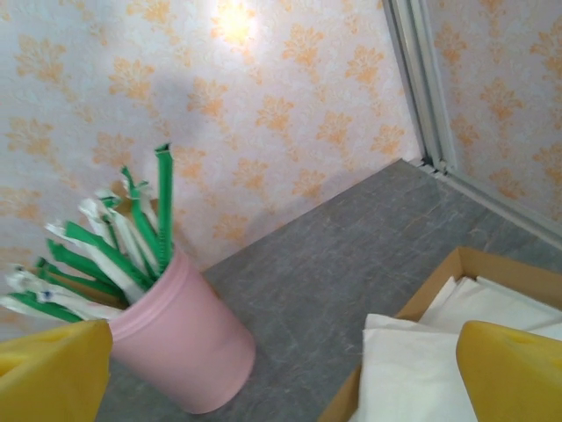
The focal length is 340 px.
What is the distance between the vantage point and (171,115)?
450 millimetres

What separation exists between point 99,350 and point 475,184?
1.627ft

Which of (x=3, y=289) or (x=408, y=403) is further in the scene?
(x=3, y=289)

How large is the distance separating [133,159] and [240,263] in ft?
0.695

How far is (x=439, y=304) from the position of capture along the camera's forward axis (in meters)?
0.306

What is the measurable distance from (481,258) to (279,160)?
30.7cm

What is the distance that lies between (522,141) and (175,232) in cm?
47.6

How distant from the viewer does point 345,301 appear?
0.384 m

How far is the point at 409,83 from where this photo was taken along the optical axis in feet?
1.629

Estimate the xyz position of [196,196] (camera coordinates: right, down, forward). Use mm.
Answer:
(-131, -17, 508)

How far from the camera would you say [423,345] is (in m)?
0.261

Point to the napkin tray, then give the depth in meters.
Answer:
(505,266), 0.282 meters

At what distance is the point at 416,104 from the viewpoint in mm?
508

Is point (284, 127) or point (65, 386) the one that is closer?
point (65, 386)

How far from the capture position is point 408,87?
0.501 meters

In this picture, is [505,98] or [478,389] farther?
[505,98]

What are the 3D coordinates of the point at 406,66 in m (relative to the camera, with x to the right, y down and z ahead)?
(0.172, -0.200, 0.482)

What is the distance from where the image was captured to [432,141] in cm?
53.3
